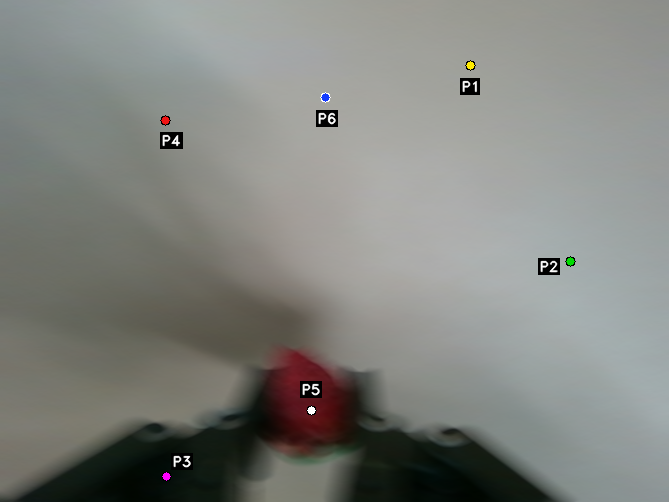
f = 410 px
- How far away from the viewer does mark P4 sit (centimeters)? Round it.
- 16 cm
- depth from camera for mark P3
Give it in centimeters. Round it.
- 11 cm
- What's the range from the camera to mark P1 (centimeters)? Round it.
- 17 cm
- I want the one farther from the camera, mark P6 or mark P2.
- Mark P2
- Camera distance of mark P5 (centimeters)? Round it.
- 13 cm
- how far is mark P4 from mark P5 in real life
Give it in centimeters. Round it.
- 12 cm
